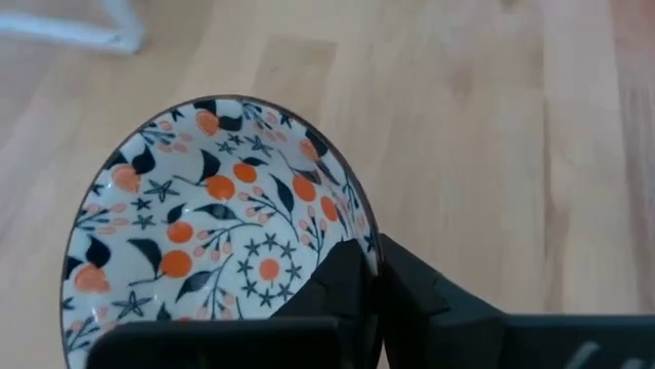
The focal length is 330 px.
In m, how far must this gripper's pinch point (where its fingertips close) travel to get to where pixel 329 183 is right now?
0.023

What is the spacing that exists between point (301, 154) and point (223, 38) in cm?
15.9

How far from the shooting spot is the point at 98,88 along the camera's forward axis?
216 millimetres

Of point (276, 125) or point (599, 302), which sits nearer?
point (276, 125)

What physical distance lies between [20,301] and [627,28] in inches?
15.88

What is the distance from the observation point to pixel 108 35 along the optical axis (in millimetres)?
229

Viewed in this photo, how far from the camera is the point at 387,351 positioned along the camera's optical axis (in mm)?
85

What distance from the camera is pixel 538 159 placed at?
0.192 metres

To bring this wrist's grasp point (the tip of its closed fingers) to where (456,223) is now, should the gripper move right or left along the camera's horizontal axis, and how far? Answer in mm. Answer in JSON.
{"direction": "right", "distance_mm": 59}

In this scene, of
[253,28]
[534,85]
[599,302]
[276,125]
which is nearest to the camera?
[276,125]

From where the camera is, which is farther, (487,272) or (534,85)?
(534,85)

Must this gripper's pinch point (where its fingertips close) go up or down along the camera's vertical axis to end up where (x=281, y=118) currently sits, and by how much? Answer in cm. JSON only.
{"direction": "up", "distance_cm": 4.2}

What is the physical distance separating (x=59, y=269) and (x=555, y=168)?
0.925ft

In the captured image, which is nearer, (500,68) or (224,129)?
(224,129)

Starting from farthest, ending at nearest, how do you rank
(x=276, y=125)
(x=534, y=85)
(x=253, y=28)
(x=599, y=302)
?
(x=253, y=28) > (x=534, y=85) > (x=599, y=302) > (x=276, y=125)

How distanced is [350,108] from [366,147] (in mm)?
28

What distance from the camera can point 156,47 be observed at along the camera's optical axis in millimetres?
227

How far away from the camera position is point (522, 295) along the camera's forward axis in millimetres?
167

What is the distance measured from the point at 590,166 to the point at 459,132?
0.250 ft

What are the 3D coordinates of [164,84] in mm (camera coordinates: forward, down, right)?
(216, -68, -109)

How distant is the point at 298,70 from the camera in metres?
0.217

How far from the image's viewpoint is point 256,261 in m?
0.134

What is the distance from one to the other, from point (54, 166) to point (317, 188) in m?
0.180

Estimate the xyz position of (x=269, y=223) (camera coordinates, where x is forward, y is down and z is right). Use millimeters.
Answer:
(134, 14, -24)

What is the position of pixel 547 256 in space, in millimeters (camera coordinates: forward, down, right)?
(174, 36, 115)

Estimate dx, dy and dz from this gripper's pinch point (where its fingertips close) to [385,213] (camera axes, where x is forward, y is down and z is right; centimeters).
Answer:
(7.4, -0.5, 2.0)

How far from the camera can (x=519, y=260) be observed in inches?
6.82
